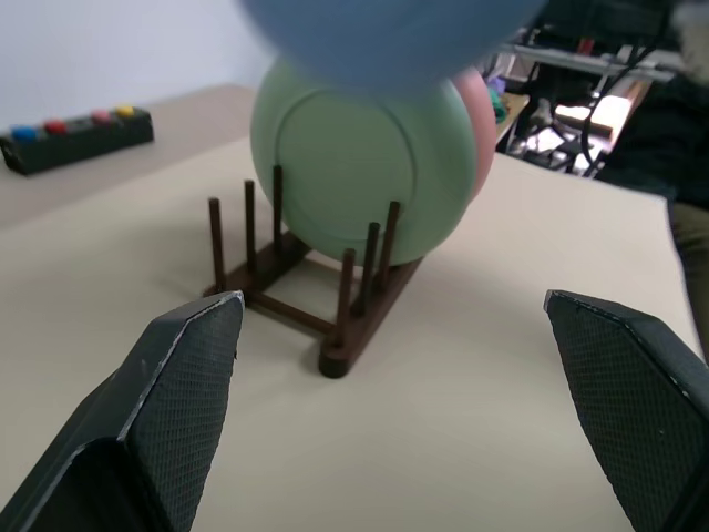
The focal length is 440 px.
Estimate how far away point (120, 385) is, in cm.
6.3
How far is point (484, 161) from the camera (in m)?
0.364
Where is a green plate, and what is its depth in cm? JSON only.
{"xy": [359, 162], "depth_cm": 32.7}
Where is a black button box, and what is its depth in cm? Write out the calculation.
Pixel: (76, 135)
Endpoints: (72, 117), (81, 161)
Apparent size = sqrt((81 - 72)**2 + (161 - 117)**2) = 45 px
Physical size ~ 5.6 cm
Distance = focal length * physical size / apparent size = 440 * 5.6 / 45 = 54.8 cm
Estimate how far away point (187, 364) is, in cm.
7.3
